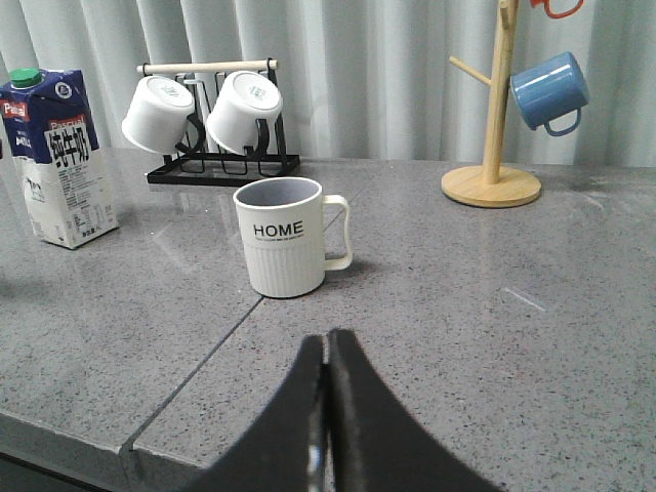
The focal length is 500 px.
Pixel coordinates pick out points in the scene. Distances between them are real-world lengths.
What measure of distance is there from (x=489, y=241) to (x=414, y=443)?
513mm

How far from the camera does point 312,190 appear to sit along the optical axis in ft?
1.602

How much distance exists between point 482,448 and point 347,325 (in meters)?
0.154

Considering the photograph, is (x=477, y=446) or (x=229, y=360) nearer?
(x=477, y=446)

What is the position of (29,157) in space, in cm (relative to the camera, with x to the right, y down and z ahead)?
(-33.7, -8.7, 58.0)

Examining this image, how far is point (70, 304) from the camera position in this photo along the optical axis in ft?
1.656

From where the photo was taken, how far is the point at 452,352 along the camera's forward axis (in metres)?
0.394

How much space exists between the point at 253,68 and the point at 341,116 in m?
0.184

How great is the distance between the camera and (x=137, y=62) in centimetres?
98.8

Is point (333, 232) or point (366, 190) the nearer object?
point (333, 232)

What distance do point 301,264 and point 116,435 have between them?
0.665 ft

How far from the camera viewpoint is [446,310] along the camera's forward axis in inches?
17.53

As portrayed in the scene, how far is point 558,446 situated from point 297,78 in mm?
710

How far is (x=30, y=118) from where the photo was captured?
1.803 feet

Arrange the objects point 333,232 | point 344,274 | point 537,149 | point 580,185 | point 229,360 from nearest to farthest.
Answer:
point 229,360
point 344,274
point 333,232
point 580,185
point 537,149

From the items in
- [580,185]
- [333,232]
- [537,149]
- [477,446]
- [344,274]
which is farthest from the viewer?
[537,149]

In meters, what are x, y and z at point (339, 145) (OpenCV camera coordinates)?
(0.026, -0.155, 0.880)

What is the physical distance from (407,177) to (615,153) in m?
0.319

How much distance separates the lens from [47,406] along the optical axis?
1.233ft

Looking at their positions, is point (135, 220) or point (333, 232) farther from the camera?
point (135, 220)

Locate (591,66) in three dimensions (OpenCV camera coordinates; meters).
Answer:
(0.374, -0.235, 0.713)

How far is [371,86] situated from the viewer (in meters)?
0.844

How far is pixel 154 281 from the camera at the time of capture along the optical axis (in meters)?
0.533
